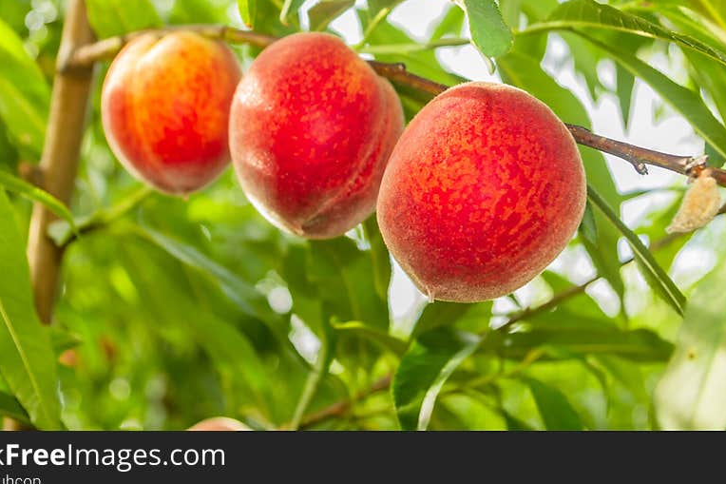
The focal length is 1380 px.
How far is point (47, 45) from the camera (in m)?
0.870
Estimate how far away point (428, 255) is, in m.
0.438
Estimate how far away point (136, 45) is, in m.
0.569
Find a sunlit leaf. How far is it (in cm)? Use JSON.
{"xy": [428, 374], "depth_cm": 53.8}
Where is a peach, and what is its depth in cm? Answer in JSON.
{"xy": [481, 193], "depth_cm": 42.7}
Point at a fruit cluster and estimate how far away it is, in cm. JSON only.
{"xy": [356, 153], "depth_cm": 49.0}
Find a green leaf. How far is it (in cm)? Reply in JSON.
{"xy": [619, 23], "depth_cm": 47.1}
